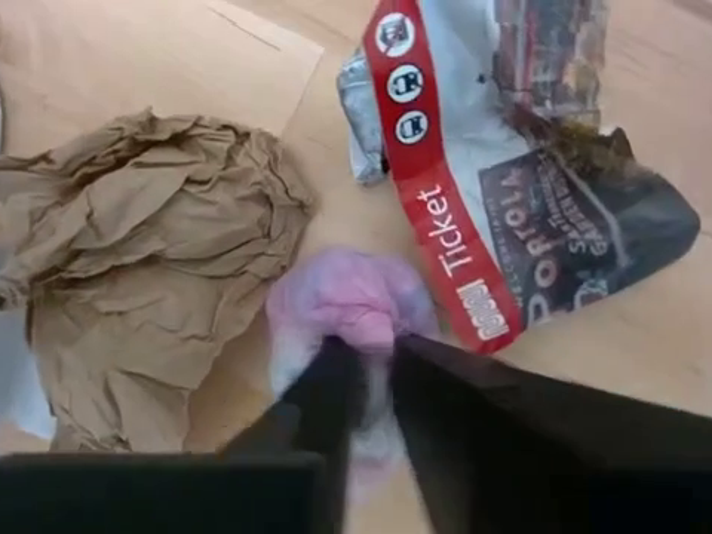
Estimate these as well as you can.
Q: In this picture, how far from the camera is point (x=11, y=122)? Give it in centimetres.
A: Roughly 13.3 cm
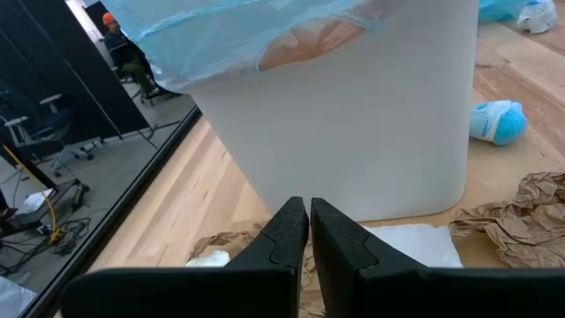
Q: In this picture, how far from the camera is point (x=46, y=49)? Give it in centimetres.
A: Roughly 182.0 cm
